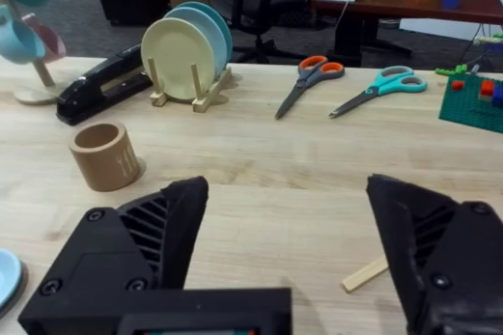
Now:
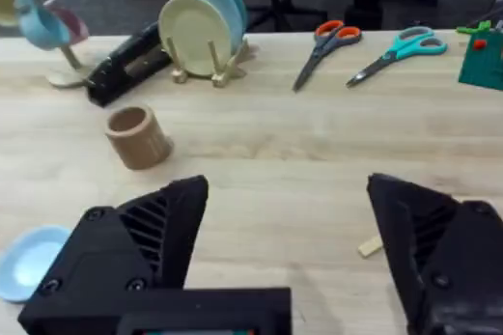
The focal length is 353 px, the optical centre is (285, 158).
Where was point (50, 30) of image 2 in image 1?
[25, 43]
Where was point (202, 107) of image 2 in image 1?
[179, 131]
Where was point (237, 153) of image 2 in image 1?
[213, 178]
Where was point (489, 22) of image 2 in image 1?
[465, 66]
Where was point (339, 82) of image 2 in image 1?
[322, 113]
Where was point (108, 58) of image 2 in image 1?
[83, 77]
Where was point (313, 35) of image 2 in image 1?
[297, 68]
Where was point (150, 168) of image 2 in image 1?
[116, 190]
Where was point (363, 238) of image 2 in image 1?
[347, 272]
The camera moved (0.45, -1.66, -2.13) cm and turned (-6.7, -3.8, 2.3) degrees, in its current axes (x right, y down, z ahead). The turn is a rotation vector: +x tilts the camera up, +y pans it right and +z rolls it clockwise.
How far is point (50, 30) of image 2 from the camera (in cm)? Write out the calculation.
Same point in image 1: (25, 43)
Lens distortion: small
Without the rotation = (25, 43) rotated by (6.7, 3.8, -2.3) degrees = (44, 12)
Shift in y = 12 − 30 = -18 px
Pixels from centre = 12 − 158 = -146 px
Depth = (focal length × move down − pixels from centre × move ahead) ÷ shift = (353 × (-1.66) − (-146) × (-2.13)) ÷ (-18) = (-585.98 − 310.98) ÷ (-18) = -896.96 ÷ (-18) = 49.8 cm
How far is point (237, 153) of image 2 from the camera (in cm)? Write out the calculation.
Same point in image 1: (213, 178)
Lens distortion: small
Without the rotation = (213, 178) rotated by (6.7, 3.8, -2.3) degrees = (237, 139)
Shift in y = 139 − 153 = -14 px
Pixels from centre = 139 − 158 = -19 px
Depth = (focal length × move down − pixels from centre × move ahead) ÷ shift = (353 × (-1.66) − (-19) × (-2.13)) ÷ (-14) = (-585.98 − 40.47) ÷ (-14) = -626.45 ÷ (-14) = 44.7 cm
